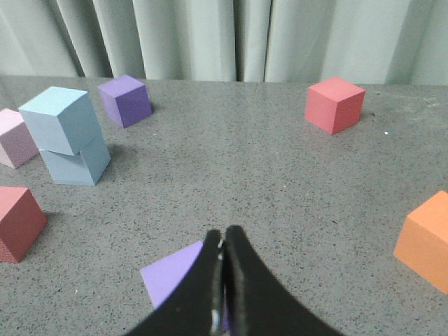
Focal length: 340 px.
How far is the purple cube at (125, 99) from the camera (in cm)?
58.8
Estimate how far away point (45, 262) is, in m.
0.392
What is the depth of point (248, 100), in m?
0.647
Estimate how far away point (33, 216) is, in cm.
41.3
